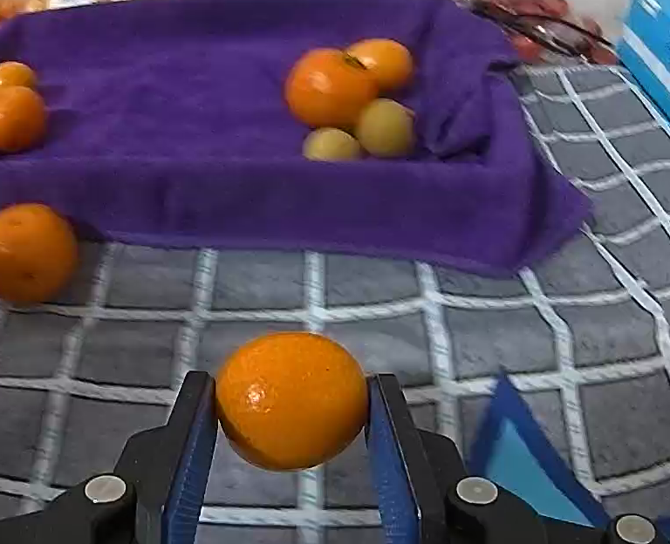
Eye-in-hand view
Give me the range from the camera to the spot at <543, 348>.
6.8 inches.
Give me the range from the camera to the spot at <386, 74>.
10.8 inches.
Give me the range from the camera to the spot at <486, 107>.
9.3 inches.
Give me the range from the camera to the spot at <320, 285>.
8.0 inches.
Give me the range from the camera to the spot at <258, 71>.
12.2 inches.
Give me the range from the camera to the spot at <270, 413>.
4.2 inches.
